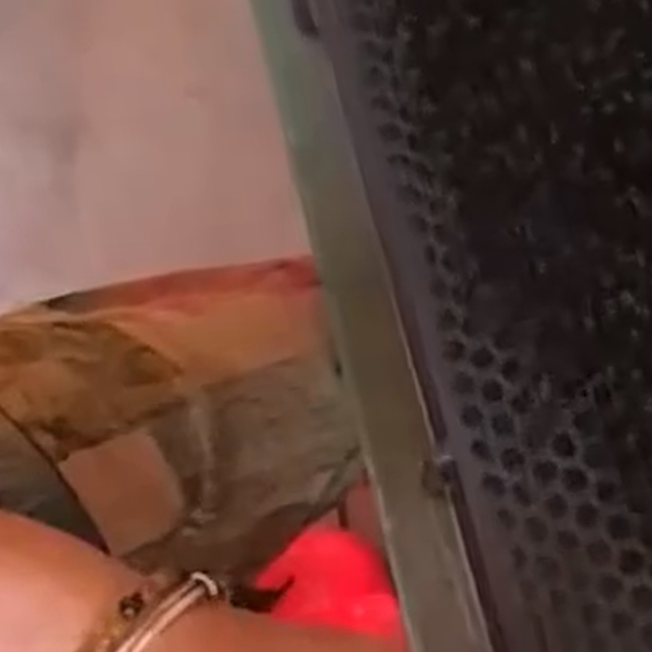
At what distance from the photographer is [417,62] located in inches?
14.77

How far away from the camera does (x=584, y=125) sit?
0.350 metres

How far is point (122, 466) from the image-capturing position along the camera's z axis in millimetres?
510

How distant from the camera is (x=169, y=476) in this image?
517mm

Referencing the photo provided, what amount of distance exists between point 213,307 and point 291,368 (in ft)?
0.164

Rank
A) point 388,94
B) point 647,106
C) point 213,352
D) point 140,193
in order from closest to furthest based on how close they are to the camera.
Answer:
point 647,106
point 388,94
point 213,352
point 140,193

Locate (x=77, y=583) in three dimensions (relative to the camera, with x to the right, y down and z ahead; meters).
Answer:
(-0.065, 0.068, 0.300)

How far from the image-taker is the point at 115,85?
1.168 m

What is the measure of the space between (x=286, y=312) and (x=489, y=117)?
0.211 meters

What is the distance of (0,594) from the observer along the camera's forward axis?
0.996 ft

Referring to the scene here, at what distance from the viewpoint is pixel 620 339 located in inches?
13.07

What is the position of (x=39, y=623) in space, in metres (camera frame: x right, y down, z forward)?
(-0.075, 0.079, 0.302)

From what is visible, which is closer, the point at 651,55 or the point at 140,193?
the point at 651,55

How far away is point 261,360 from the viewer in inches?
21.22

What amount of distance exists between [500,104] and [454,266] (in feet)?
0.183

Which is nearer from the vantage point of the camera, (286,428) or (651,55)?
(651,55)

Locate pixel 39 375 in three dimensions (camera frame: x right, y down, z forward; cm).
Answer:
(-13.2, 2.3, 53.1)

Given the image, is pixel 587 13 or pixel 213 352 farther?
pixel 213 352

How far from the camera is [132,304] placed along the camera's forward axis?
563 millimetres

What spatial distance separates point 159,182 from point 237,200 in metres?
0.082

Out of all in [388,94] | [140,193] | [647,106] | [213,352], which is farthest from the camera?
[140,193]

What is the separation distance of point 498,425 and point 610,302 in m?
0.057
